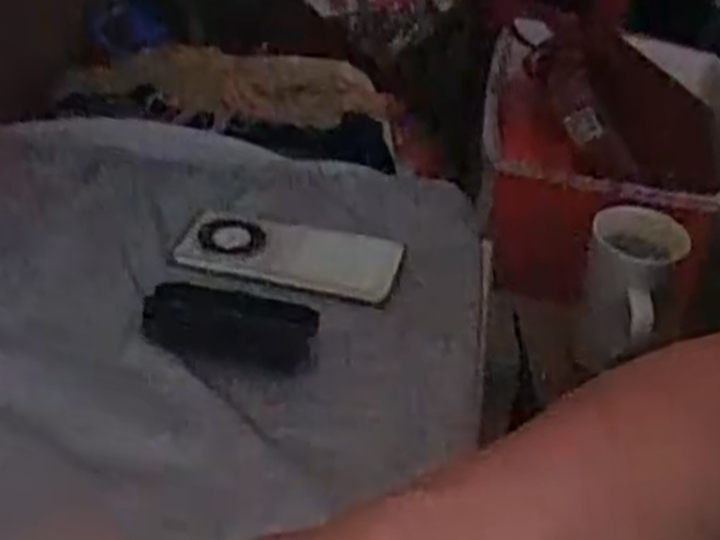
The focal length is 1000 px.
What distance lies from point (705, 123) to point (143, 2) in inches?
21.79

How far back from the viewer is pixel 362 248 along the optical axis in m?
0.741

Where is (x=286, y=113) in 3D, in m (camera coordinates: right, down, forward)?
(-0.082, -0.175, 1.112)

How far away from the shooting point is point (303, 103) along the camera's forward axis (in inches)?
42.67

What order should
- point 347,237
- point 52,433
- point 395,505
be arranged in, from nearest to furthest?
point 395,505 < point 52,433 < point 347,237

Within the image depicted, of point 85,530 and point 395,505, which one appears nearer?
point 395,505

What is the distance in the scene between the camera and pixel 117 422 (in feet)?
1.887

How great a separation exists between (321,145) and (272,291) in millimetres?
511

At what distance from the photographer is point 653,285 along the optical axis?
85.5 cm

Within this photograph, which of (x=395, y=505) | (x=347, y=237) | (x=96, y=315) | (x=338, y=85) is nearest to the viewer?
(x=395, y=505)

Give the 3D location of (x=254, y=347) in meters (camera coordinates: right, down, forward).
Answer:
(-0.067, 0.049, 0.636)

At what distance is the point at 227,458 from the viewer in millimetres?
559

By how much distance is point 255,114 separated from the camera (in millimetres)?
1094

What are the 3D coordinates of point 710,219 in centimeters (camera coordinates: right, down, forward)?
(28.5, -4.1, 80.9)

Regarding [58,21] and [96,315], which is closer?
[96,315]

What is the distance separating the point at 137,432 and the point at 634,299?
0.472 m

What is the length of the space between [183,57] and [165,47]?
0.021 metres

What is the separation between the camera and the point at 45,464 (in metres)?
0.552

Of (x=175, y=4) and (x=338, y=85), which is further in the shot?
(x=338, y=85)

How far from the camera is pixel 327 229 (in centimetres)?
73.5

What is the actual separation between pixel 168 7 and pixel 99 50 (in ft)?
0.548

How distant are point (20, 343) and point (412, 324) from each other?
0.259 m

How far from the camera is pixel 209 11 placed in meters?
0.946
